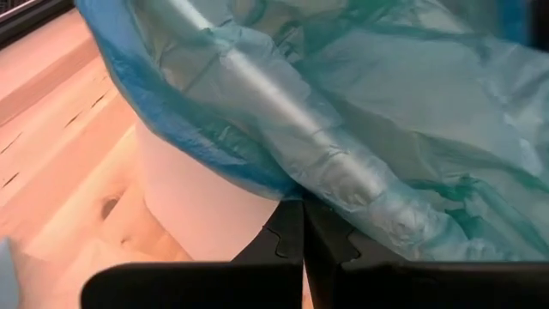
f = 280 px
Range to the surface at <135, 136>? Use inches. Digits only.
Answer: 14.3
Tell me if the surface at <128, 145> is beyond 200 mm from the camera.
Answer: Yes
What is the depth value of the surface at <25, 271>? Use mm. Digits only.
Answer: 258
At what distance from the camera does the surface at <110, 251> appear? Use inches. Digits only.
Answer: 11.5
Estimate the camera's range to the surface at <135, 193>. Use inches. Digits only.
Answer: 12.9
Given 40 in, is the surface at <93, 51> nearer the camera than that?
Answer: Yes
